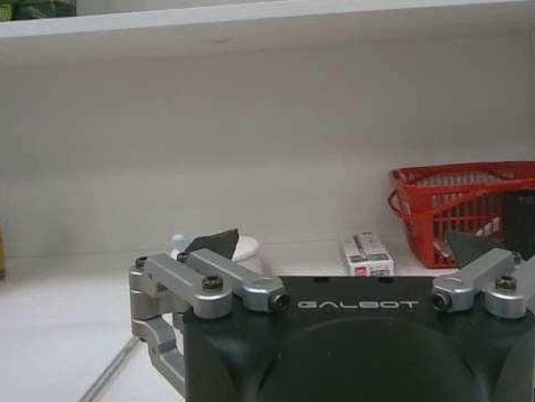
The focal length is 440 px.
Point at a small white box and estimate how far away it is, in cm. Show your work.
Location: (367, 258)
Edge pixels: (344, 254), (388, 254)
Span in the image = 388 - 344 = 44 px
Physical span ≈ 6.1 cm
Distance from the camera = focal length * physical span / span in the image = 440 * 6.1 / 44 = 61.0 cm
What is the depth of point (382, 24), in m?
0.57
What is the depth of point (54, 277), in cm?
64.8
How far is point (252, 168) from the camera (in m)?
0.74
